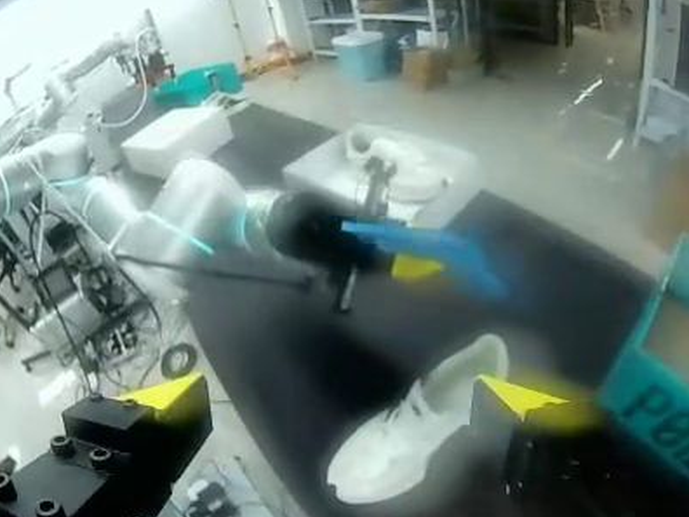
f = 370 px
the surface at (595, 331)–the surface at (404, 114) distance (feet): 9
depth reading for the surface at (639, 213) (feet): 5
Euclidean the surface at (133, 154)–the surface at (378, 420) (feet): 4
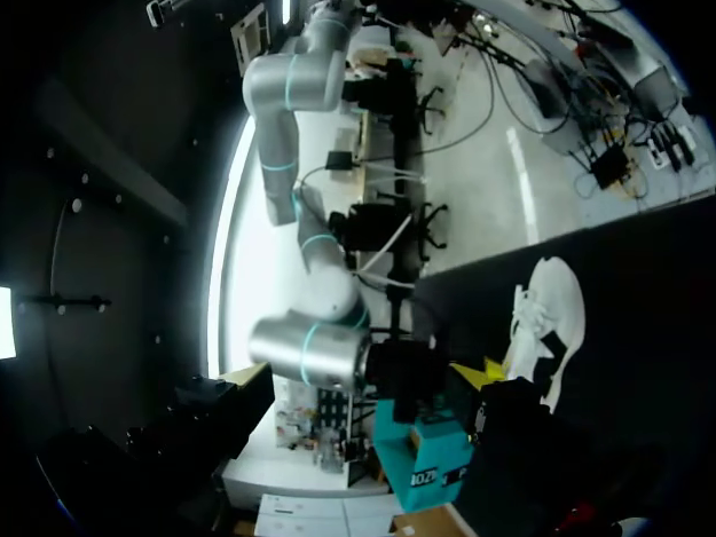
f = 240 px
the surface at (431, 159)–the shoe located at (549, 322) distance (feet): 9
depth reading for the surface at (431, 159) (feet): 8
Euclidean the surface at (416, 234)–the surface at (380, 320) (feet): 4
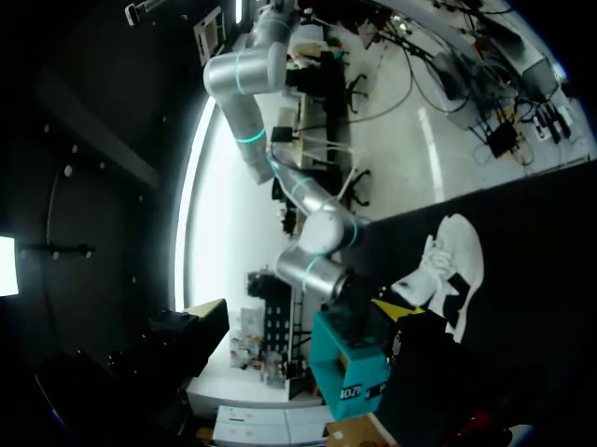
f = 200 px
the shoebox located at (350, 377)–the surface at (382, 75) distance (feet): 9
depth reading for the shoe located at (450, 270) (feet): 1
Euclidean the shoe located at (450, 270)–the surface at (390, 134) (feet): 6
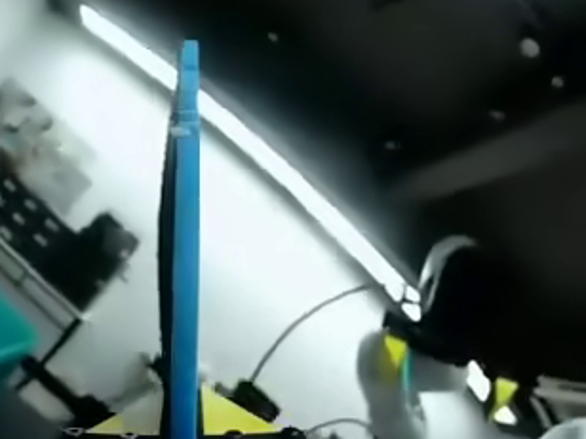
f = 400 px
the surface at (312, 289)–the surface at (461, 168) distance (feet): 5
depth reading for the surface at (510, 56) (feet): 7
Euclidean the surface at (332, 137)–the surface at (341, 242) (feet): 3
